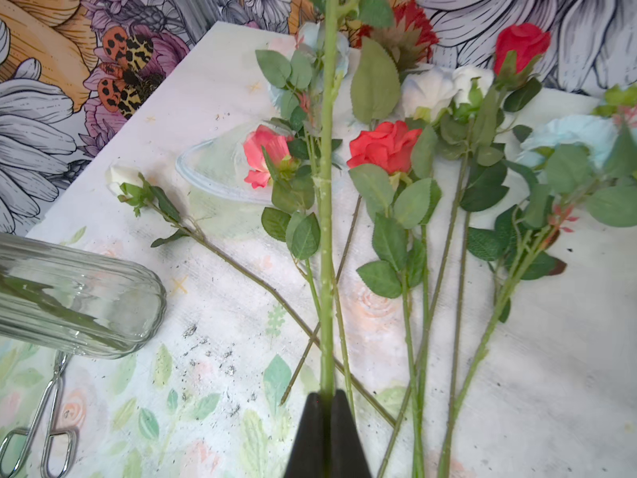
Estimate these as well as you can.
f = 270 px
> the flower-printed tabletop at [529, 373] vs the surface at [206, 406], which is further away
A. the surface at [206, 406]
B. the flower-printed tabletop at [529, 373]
A
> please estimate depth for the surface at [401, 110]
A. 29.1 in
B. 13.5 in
B
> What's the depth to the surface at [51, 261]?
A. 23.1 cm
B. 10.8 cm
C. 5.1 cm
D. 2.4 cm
A
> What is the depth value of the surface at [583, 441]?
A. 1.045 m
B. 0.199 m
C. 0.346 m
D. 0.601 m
B
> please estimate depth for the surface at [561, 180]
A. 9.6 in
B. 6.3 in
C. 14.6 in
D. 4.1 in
A
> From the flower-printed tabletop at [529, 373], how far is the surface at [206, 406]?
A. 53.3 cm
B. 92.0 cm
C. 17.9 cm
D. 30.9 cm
D
